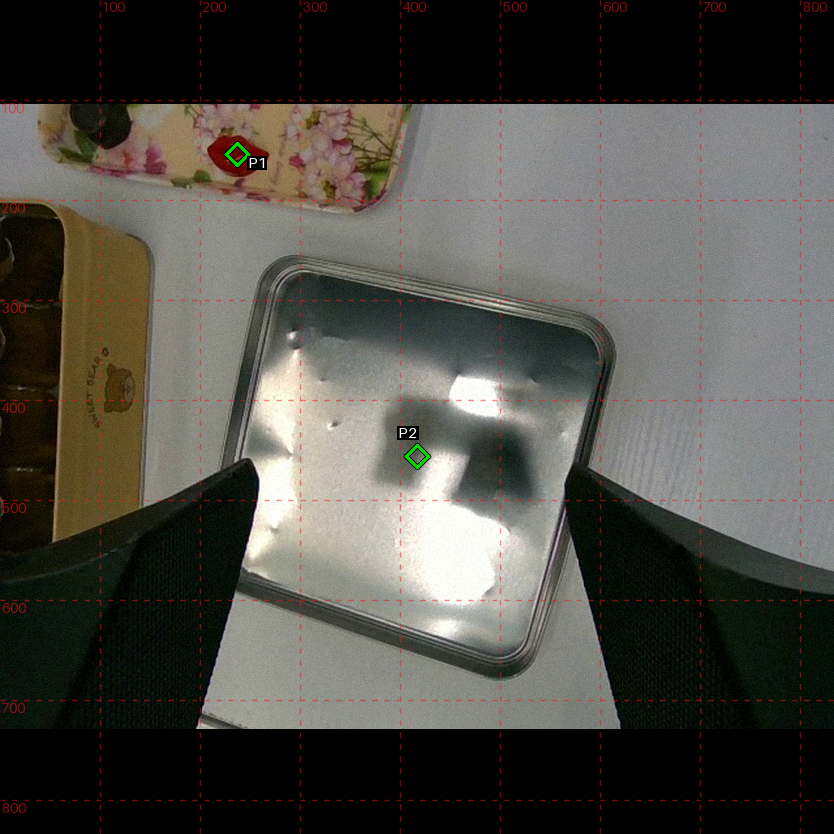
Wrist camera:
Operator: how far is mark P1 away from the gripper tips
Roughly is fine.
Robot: 22 cm
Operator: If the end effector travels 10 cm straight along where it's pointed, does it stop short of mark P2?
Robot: nope
